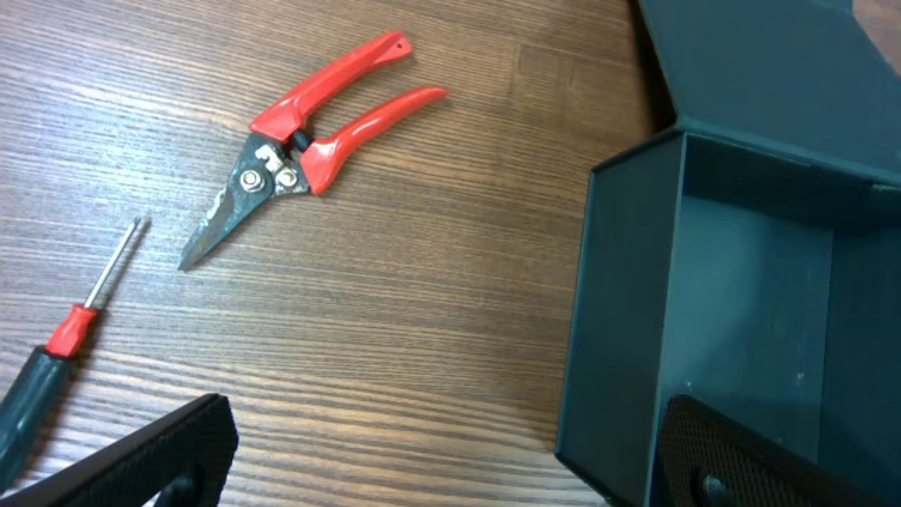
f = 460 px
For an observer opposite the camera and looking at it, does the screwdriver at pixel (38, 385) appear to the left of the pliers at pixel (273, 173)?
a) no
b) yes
a) no
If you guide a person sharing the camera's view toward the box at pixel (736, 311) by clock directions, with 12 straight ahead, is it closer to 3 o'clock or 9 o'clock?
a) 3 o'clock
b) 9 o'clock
a) 3 o'clock
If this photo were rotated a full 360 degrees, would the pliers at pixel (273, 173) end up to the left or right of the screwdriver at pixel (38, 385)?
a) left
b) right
b) right
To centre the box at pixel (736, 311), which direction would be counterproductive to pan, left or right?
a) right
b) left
b) left
